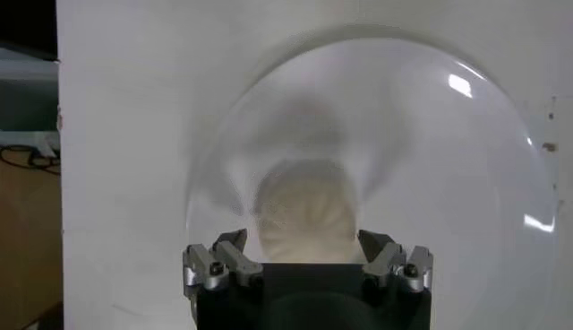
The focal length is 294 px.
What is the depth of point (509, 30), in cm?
27.1
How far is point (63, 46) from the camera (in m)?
0.239
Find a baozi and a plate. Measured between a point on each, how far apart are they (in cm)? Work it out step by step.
Baozi: at (306, 210), depth ~ 25.5 cm
Plate: at (430, 153), depth ~ 26.1 cm
Gap in the image plane ~ 12.2 cm
Depth gap = 26.1 - 25.5 = 0.6 cm
Straight-line distance = sqrt(gap in the image plane**2 + depth gap**2) = sqrt(12.2**2 + 0.6**2) = 12.2 cm
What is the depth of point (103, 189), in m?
0.244
